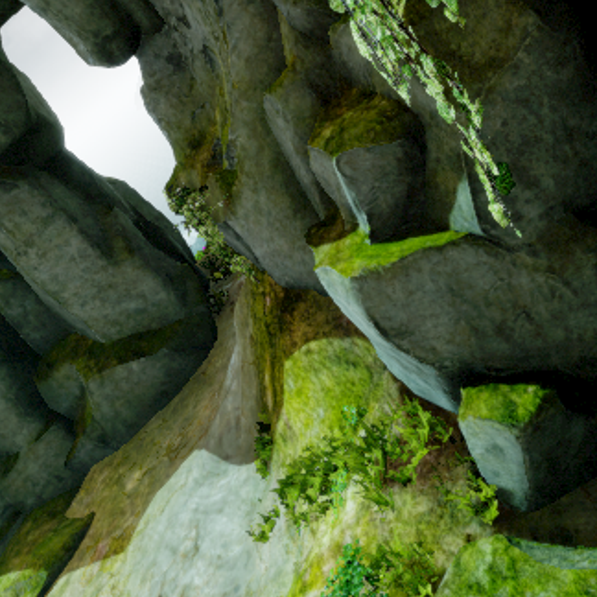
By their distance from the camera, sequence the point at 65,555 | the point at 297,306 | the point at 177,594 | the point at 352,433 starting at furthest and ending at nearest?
the point at 65,555
the point at 177,594
the point at 297,306
the point at 352,433

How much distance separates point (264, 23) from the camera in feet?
25.0

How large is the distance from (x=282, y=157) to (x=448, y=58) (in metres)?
3.61

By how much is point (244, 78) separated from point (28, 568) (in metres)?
11.3

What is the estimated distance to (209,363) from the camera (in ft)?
49.8

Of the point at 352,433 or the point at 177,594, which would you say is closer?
the point at 352,433

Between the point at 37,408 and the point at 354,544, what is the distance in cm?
1184

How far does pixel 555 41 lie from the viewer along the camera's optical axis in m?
4.59

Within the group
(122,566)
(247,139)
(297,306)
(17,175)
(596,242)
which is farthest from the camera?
(17,175)

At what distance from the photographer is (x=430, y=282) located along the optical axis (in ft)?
19.4

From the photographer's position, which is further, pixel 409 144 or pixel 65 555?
pixel 65 555

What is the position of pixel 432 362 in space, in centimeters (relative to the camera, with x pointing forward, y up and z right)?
(636, -61, 142)

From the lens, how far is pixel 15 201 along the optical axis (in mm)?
14788

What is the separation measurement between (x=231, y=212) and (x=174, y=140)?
253 centimetres

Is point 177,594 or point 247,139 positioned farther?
point 177,594

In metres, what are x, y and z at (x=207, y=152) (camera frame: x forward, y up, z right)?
(10.14, 2.62, -1.59)

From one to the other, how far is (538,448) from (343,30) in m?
4.63

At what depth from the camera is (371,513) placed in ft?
24.0

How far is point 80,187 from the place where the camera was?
15.9m

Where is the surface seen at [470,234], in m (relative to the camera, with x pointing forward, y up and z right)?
(5.64, 0.65, 1.68)

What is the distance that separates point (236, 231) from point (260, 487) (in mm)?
4561

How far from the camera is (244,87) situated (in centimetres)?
825

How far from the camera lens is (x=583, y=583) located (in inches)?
201
